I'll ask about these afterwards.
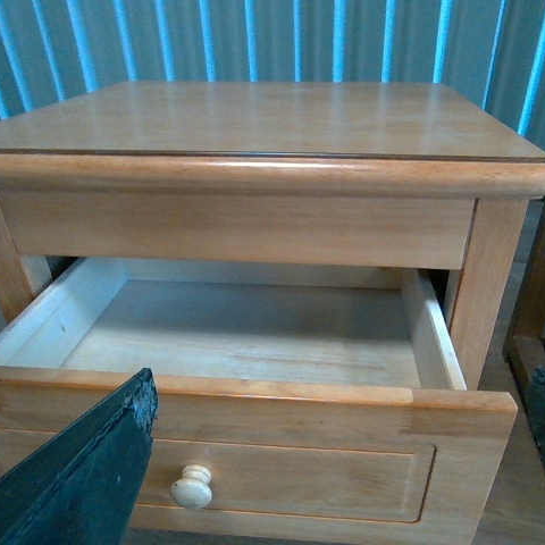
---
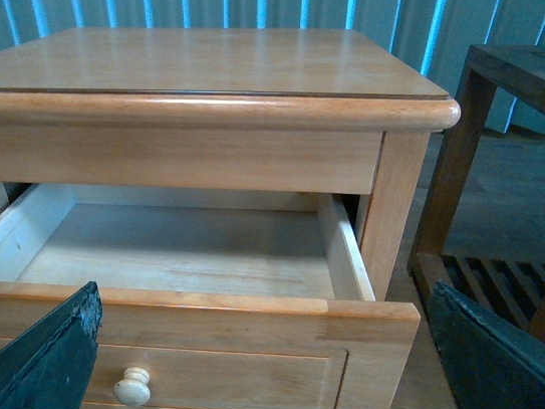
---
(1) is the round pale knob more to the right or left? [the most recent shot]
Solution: left
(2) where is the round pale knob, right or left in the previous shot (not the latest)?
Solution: left
